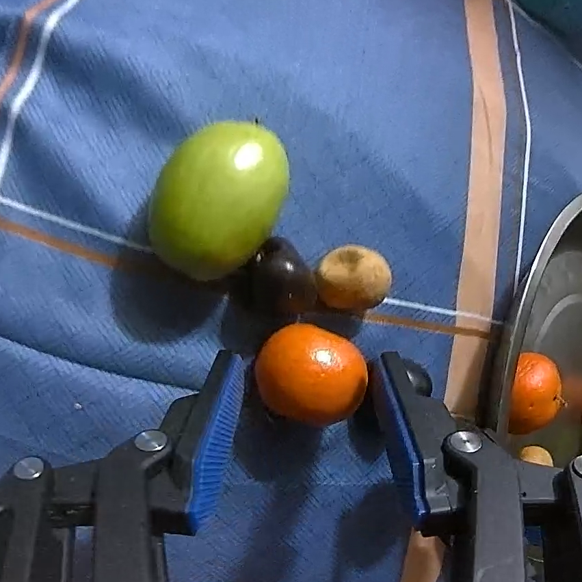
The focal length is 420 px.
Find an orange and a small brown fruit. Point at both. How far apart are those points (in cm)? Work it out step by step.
Orange: at (310, 373), depth ≈ 12.4 cm
Small brown fruit: at (353, 278), depth ≈ 14.2 cm
Difference in the image plane ≈ 3.2 cm
Depth difference = 14.2 − 12.4 = 1.8 cm
Total distance = √(difference in the image plane² + depth difference²) = √(3.2² + 1.8²) = 3.7 cm
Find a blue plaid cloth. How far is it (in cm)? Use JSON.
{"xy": [271, 57], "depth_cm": 15.8}
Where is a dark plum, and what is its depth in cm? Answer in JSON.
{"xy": [282, 283], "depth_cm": 13.1}
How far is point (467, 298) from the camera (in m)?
0.185
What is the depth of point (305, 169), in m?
0.159
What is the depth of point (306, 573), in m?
0.141
